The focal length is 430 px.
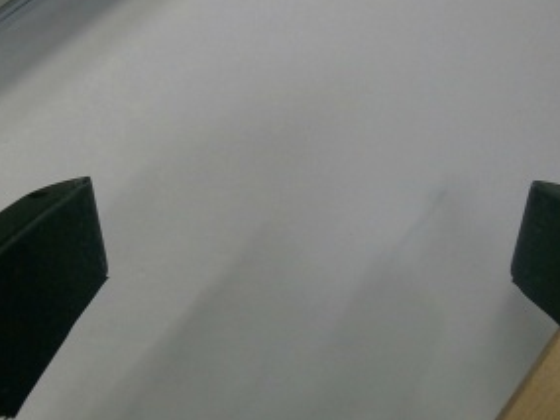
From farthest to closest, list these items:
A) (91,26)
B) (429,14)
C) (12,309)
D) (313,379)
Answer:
1. (91,26)
2. (429,14)
3. (313,379)
4. (12,309)

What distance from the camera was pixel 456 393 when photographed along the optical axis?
0.11 m

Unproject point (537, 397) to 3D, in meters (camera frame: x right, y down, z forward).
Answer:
(0.064, 0.046, 0.106)

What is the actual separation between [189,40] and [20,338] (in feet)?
0.46

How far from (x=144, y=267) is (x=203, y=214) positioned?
0.081 feet

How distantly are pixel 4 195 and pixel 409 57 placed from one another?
0.512 ft

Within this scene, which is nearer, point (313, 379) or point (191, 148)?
point (313, 379)

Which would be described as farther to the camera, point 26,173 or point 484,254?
point 26,173

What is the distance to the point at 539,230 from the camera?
0.279 feet

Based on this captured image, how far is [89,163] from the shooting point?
0.15 m

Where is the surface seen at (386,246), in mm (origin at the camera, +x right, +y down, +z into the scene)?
(32, 11, 127)

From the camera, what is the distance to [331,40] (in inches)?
6.49

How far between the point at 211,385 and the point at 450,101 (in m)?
0.12

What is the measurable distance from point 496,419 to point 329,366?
0.138 feet

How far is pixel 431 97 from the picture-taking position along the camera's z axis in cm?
14.8

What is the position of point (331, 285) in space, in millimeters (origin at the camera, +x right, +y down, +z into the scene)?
(15, 22, 124)

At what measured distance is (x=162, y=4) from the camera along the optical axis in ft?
0.61

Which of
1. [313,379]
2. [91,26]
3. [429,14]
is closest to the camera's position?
[313,379]

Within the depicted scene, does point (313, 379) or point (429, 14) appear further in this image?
point (429, 14)

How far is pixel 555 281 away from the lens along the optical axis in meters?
0.08

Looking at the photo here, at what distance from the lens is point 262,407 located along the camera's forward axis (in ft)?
0.37

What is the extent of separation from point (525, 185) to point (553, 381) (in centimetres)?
5.6

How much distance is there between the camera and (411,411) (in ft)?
0.35
